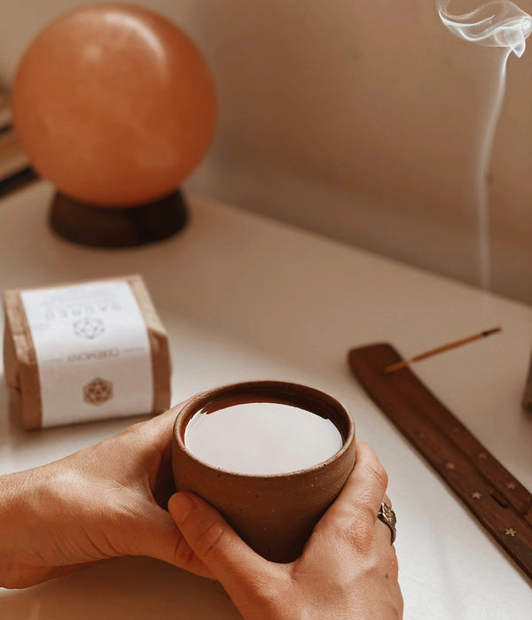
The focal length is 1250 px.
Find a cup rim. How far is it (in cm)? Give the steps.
Location: (266, 396)
Opposite edges: (177, 414), (351, 419)
Apparent size = √((351 - 177)² + (419 - 414)²) = 174 px
True size ≈ 8.7 cm
Distance = focal length × true size / apparent size = 1250 × 8.7 / 174 = 62.5 cm
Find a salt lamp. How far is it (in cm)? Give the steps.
Location: (113, 121)
Opposite edges: (106, 4), (122, 245)
Apparent size = √((122 - 106)² + (245 - 4)²) = 242 px
True size ≈ 17.5 cm
Distance = focal length × true size / apparent size = 1250 × 17.5 / 242 = 90.4 cm
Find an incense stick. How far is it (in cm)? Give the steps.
Location: (439, 350)
Opposite edges: (382, 371), (500, 328)
Apparent size = √((500 - 382)² + (371 - 328)²) = 126 px
True size ≈ 8.0 cm
Distance = focal length × true size / apparent size = 1250 × 8.0 / 126 = 79.4 cm
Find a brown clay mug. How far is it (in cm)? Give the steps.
Location: (273, 494)
Opposite edges: (204, 391), (310, 533)
Apparent size = √((310 - 204)² + (533 - 391)²) = 177 px
True size ≈ 8.4 cm
Distance = focal length × true size / apparent size = 1250 × 8.4 / 177 = 59.3 cm
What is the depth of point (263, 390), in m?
0.63
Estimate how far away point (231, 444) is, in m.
0.60
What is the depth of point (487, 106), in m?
0.88
